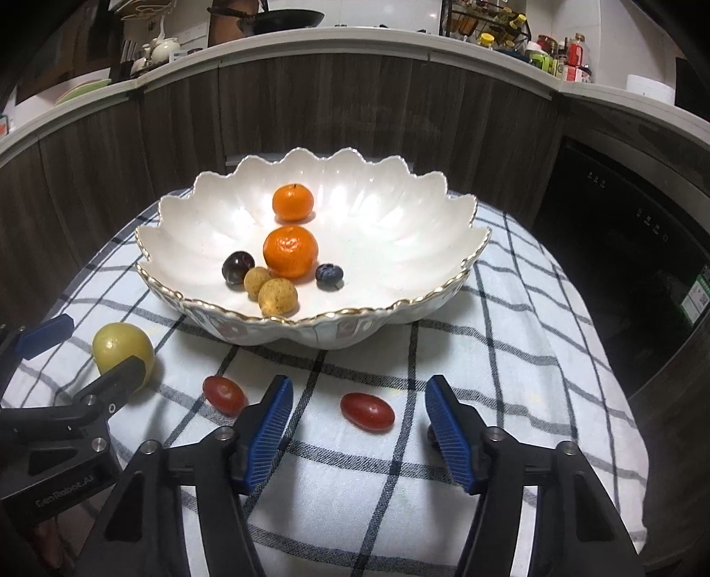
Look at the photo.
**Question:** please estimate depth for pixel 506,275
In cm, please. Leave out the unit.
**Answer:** 24.0

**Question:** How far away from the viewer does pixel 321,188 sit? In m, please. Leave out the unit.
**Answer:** 0.303

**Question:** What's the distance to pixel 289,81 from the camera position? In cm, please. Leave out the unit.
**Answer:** 53.0

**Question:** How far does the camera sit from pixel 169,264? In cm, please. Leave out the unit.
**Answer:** 17.0

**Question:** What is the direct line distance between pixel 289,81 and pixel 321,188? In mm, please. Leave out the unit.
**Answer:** 534

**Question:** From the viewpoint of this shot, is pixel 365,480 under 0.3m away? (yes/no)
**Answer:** yes

